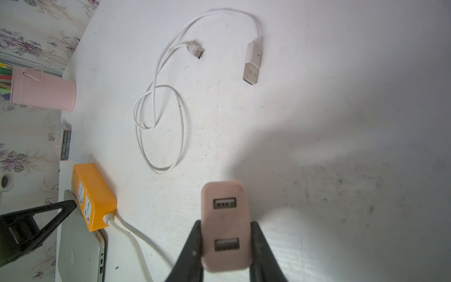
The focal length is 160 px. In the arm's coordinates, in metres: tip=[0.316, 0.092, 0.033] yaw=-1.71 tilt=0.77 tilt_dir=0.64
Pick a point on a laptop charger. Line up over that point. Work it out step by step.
Laptop charger: at (223, 195)
Going straight down, the gripper lands at: (252, 211)
Gap right in the image ~ 0.003 m
Gap up in the image ~ 0.022 m
Image right, in the arm's axes = (cos(yaw), sin(yaw)) = (cos(-1.71), sin(-1.71)) = (-0.139, -0.990)
Image up, in the arm's axes = (-sin(yaw), cos(yaw)) = (0.990, -0.139)
Move = gap right * image right + gap up * image up = 0.003 * (-0.139, -0.990) + 0.022 * (0.990, -0.139) = (0.021, -0.006) m
Goal = tip + move = (0.316, 0.092) + (0.021, -0.006) = (0.337, 0.086) m
Distance to move = sqrt(0.021**2 + (-0.006)**2) = 0.022 m
Lined up before the move (within 0.02 m)? 0.022 >= 0.02, so no
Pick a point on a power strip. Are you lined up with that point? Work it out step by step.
Power strip: at (95, 195)
Going straight down, the gripper lands at: (252, 211)
Gap right in the image ~ -0.271 m
Gap up in the image ~ -0.027 m, after correcting for the viewing angle (in raw pixels, the point is above the landing spot)
Image right, in the arm's axes = (cos(yaw), sin(yaw)) = (cos(-1.71), sin(-1.71)) = (-0.139, -0.990)
Image up, in the arm's axes = (-sin(yaw), cos(yaw)) = (0.990, -0.139)
Move = gap right * image right + gap up * image up = -0.271 * (-0.139, -0.990) + (-0.027) * (0.990, -0.139) = (0.011, 0.272) m
Goal = tip + move = (0.316, 0.092) + (0.011, 0.272) = (0.327, 0.364) m
Distance to move = sqrt(0.011**2 + 0.272**2) = 0.272 m
Lined up (within 0.02 m)? 0.272 >= 0.02, so no
